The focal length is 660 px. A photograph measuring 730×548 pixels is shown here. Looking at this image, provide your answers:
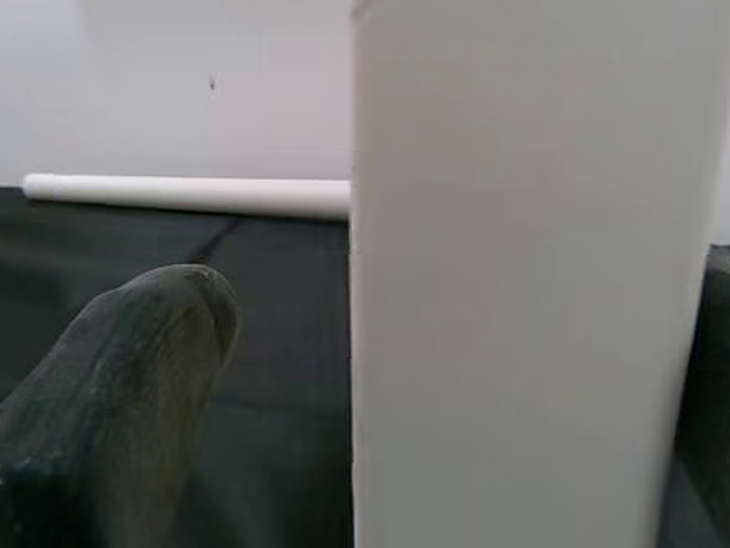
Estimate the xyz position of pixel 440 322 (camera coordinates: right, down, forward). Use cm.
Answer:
(0.8, 0.5, 7.3)

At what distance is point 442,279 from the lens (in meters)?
0.07

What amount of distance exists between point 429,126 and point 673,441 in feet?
0.16

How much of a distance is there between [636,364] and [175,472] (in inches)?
2.13

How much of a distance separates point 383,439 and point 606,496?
27 millimetres

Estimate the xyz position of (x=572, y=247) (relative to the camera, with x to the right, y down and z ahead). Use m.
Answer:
(0.022, -0.003, 0.069)

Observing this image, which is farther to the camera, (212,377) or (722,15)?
(212,377)

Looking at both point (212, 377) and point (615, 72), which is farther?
point (212, 377)

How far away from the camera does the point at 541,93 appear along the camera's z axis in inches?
2.52

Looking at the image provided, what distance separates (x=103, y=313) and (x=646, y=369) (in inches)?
2.38

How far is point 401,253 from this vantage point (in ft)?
0.23

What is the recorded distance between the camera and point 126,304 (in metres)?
0.07

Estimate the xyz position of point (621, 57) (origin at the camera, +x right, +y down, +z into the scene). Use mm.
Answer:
(25, -21, 62)

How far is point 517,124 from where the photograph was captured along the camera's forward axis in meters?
0.07

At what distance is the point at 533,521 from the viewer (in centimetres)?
8.2

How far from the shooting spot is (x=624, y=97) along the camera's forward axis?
0.207ft

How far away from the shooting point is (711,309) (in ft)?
0.25

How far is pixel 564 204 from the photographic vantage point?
0.07 m

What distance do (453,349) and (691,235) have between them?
0.090 feet
